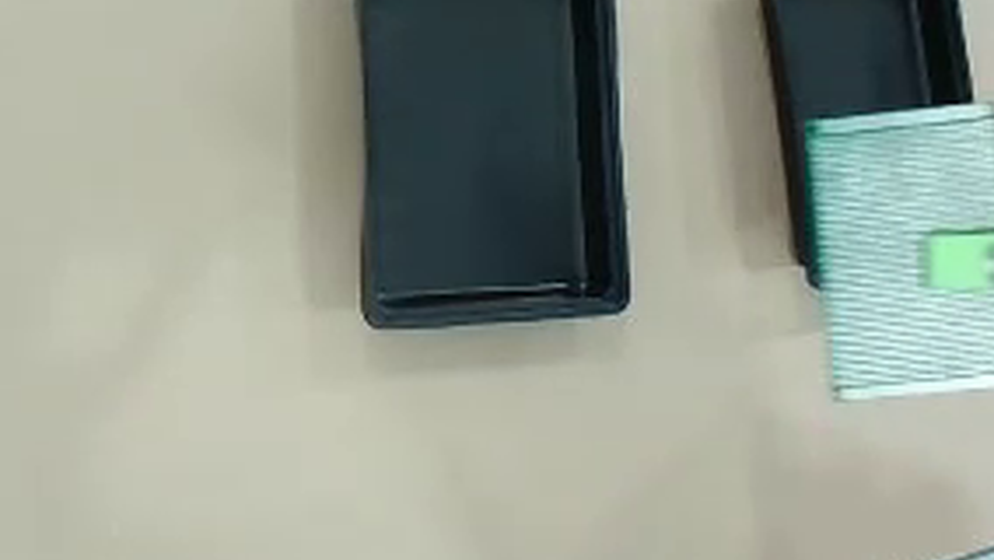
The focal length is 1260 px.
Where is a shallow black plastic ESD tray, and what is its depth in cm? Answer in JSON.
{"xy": [488, 40], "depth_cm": 64.5}
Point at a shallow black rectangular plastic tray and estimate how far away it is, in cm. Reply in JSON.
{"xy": [862, 22], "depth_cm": 72.4}
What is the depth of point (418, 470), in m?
0.626
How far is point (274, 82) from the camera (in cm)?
60.9
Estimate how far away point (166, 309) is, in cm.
58.9
